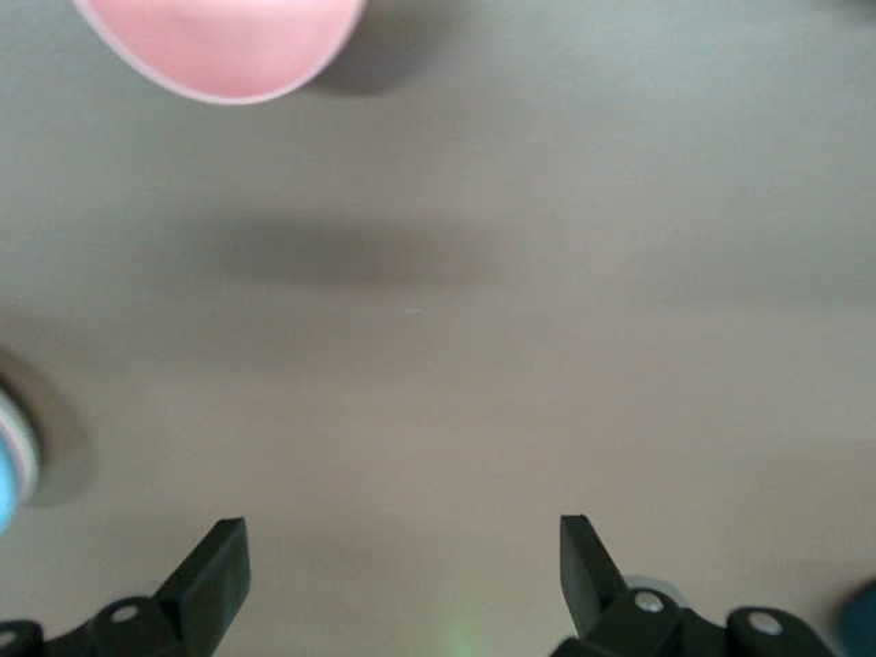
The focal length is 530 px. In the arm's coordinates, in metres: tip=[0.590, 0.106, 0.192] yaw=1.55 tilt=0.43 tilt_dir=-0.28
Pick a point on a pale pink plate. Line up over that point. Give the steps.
Pale pink plate: at (216, 51)
Spot straight below the gripper: (458, 265)
Error right in the picture ≈ -0.121 m
Error up in the picture ≈ 0.123 m
Picture right, in the arm's axes = (cos(yaw), sin(yaw)) = (cos(1.55), sin(1.55)) = (0.021, 1.000)
Picture up, in the arm's axes = (-sin(yaw), cos(yaw)) = (-1.000, 0.021)
Move = error right × picture right + error up × picture up = -0.121 × (0.021, 1.000) + 0.123 × (-1.000, 0.021) = (-0.126, -0.118) m
Target = tip + move = (0.590, 0.106) + (-0.126, -0.118) = (0.464, -0.012) m
Length of the move = √((-0.126)² + (-0.118)²) = 0.173 m
Lined up to begin with (within 0.02 m)? 0.173 ≥ 0.02, so no
